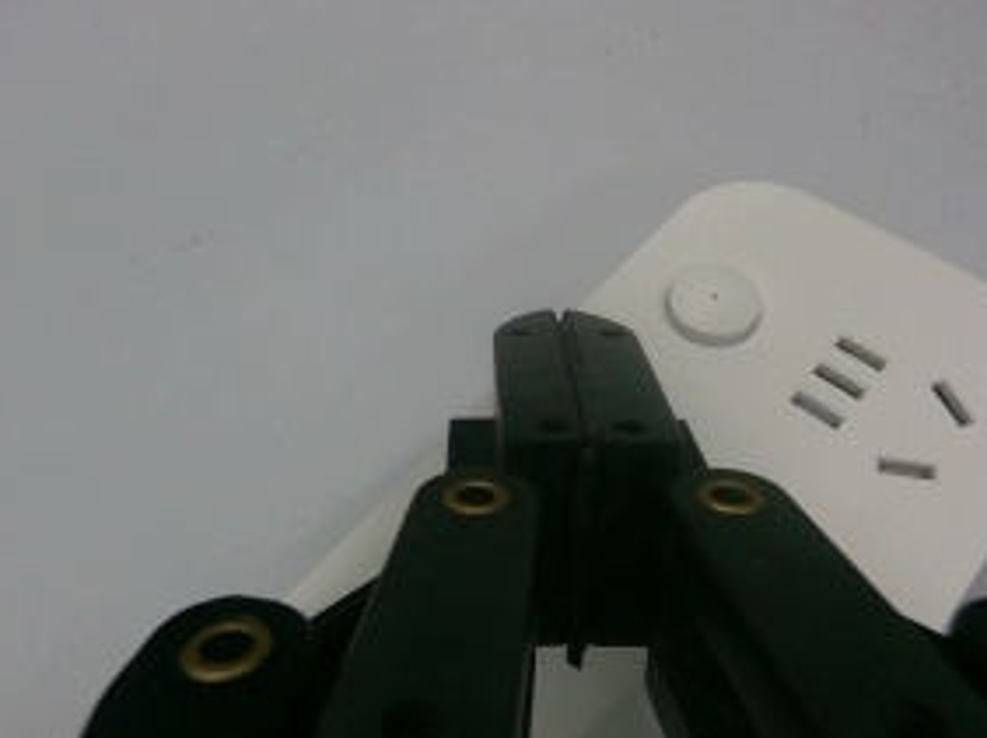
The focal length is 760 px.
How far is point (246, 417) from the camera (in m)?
0.154
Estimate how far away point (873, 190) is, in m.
0.173
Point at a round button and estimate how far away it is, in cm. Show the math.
Pixel: (715, 306)
Endpoints: (666, 306), (761, 306)
Apparent size = 761 − 666 = 95 px
Physical size ≈ 1.5 cm
Depth = focal length × physical size ÷ apparent size = 760 × 1.5 ÷ 95 = 12.0 cm
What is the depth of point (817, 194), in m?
0.174
